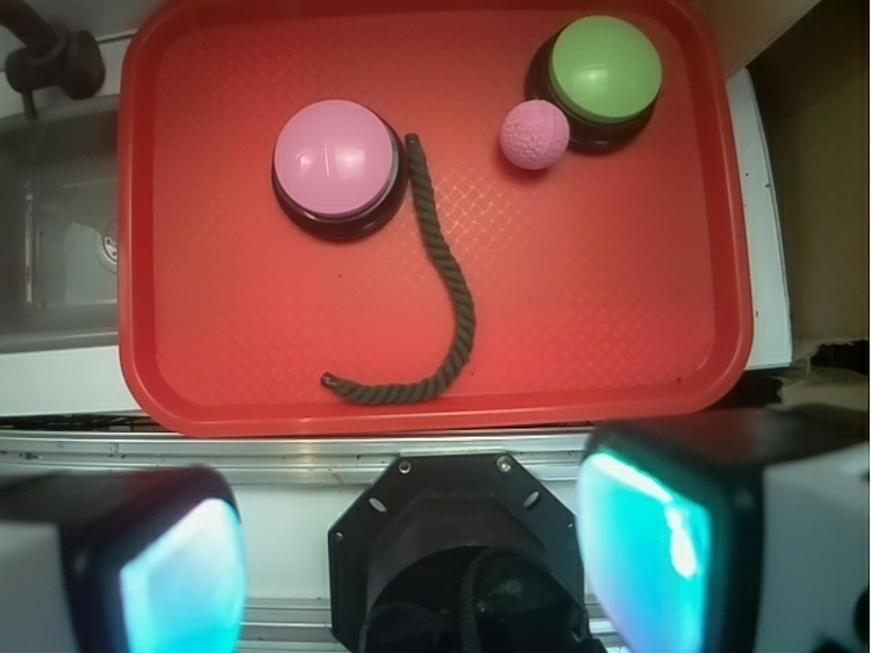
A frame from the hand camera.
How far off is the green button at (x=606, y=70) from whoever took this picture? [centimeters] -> 27.0 cm
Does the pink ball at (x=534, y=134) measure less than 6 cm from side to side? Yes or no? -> yes
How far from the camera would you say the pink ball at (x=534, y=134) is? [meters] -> 0.273 m
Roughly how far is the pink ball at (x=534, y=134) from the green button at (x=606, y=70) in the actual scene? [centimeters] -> 6.2 cm
